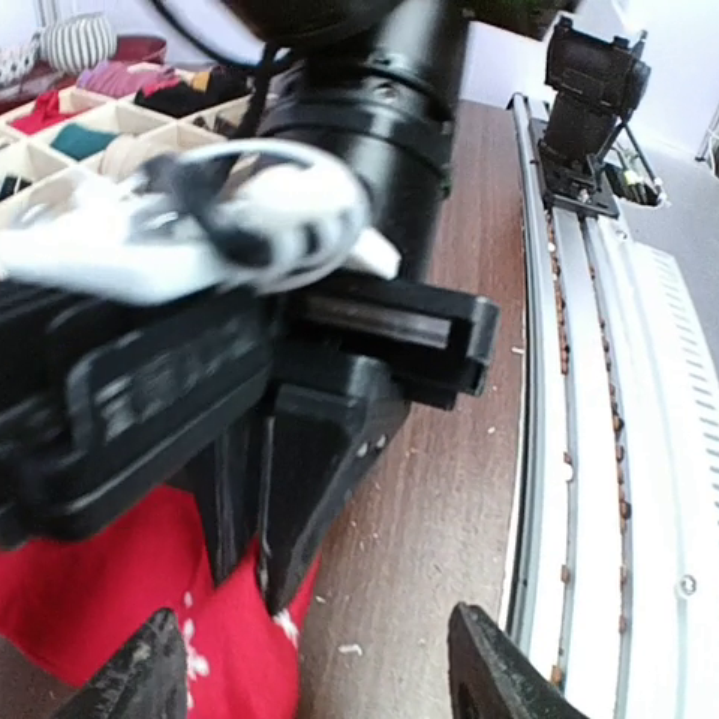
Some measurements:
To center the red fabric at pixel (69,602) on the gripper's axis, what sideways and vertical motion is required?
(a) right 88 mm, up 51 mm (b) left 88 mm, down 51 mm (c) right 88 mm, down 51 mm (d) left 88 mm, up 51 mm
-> (b)
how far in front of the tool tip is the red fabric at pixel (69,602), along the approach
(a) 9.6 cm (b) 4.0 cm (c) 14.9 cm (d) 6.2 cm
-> (b)
